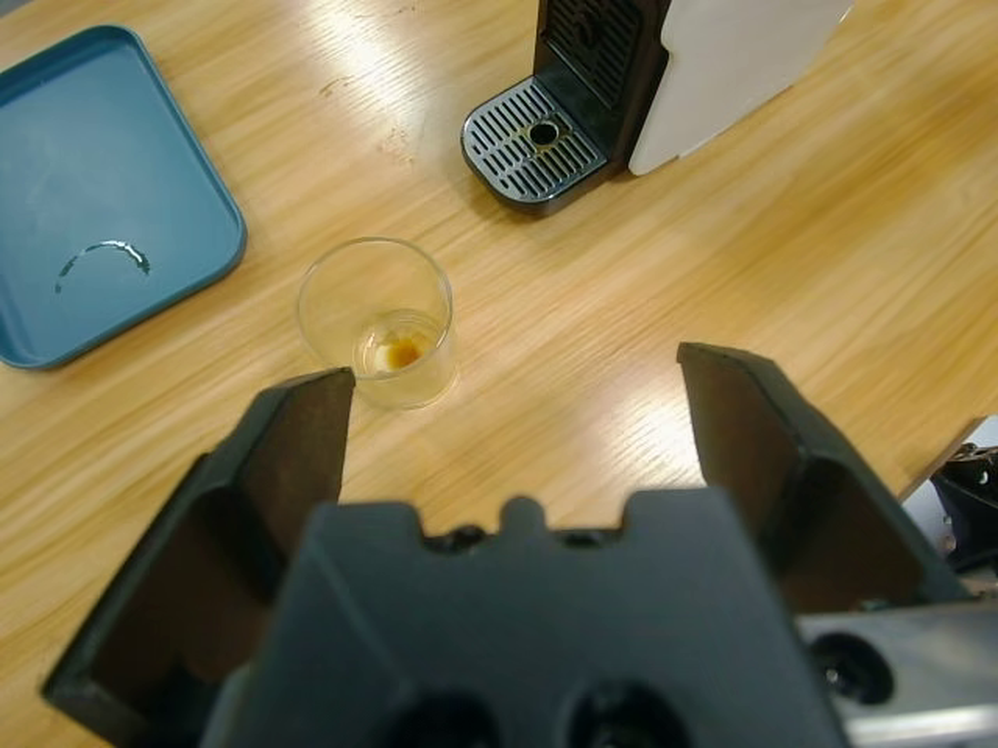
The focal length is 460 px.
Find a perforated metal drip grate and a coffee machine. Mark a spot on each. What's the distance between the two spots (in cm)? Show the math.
Perforated metal drip grate: at (524, 144), depth ≈ 30.5 cm
Coffee machine: at (635, 81), depth ≈ 24.7 cm
Difference across the image ≈ 5.7 cm
Depth difference = 30.5 - 24.7 = 5.8 cm
Total distance = √(difference across the image² + depth difference²) = √(5.7² + 5.8²) = 8.1 cm
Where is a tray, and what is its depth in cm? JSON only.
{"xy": [122, 222], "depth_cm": 30.2}
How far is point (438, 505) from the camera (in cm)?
27.7
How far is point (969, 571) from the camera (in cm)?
27.0
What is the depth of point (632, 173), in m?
0.333
